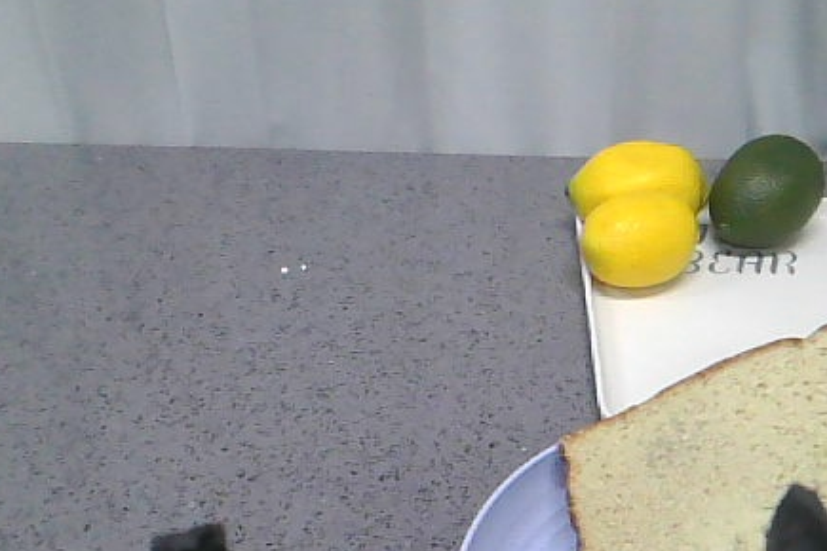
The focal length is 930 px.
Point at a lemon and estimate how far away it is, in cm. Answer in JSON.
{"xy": [641, 234], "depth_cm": 54.1}
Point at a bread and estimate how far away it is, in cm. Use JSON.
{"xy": [679, 479], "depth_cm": 34.6}
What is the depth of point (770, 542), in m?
0.11
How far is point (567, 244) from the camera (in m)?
0.62
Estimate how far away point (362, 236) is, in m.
0.62
